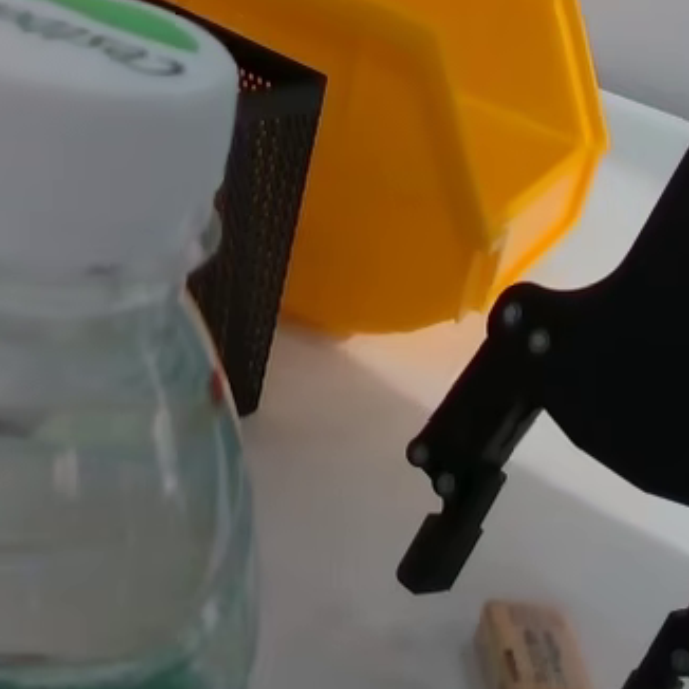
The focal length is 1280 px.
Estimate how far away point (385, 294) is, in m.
0.428
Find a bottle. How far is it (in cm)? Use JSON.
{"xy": [13, 387], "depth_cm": 12.4}
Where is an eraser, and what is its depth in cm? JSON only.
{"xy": [529, 654], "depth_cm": 31.0}
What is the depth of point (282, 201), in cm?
35.8
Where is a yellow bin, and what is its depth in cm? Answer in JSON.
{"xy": [463, 136], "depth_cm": 39.4}
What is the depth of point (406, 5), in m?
0.518
